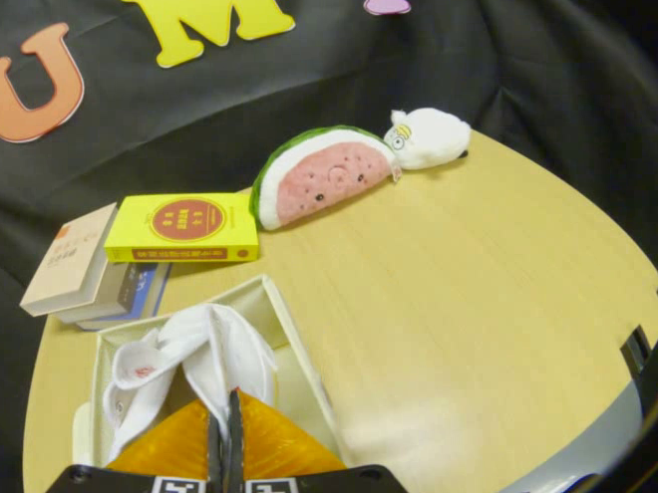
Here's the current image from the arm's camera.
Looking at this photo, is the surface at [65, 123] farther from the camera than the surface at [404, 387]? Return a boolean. True
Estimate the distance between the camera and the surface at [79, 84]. Approximately 18.6 inches
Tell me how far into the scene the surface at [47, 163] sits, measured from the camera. Approximately 20.9 inches
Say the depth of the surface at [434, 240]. Approximately 20.6 inches
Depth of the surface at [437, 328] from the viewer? Approximately 15.3 inches
